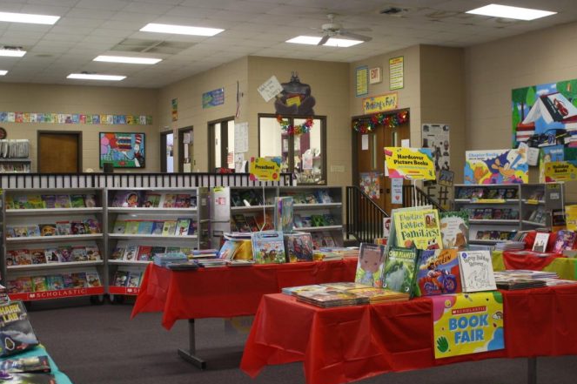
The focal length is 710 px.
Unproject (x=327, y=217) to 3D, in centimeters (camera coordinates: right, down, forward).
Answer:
(51, 33, 939)

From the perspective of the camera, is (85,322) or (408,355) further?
(85,322)

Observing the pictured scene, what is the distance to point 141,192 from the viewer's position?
8987 millimetres

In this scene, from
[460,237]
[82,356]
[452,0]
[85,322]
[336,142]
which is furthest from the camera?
[336,142]

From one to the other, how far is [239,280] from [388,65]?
784cm

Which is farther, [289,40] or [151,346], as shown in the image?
[289,40]

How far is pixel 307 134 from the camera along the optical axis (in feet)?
44.5

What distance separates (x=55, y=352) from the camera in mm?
6227

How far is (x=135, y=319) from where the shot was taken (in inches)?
306

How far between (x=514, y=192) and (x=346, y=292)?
24.2ft

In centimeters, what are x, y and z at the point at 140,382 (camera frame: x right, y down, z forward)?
(-109, 140, 524)

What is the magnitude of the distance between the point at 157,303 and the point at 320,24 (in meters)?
5.88

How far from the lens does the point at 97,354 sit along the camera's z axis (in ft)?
20.0

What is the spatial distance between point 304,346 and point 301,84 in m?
9.95

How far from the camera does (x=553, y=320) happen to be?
4256mm

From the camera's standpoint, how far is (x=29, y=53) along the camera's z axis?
1225cm

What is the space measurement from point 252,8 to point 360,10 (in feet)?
4.83

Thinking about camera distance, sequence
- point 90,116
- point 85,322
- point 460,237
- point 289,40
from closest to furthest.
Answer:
point 460,237 → point 85,322 → point 289,40 → point 90,116

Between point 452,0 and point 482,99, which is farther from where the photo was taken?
point 482,99

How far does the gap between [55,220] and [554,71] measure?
737 centimetres

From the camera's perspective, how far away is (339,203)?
9.35m

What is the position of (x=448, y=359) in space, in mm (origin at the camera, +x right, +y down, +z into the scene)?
(870, 907, 3902)

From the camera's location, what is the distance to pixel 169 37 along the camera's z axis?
11.2 metres
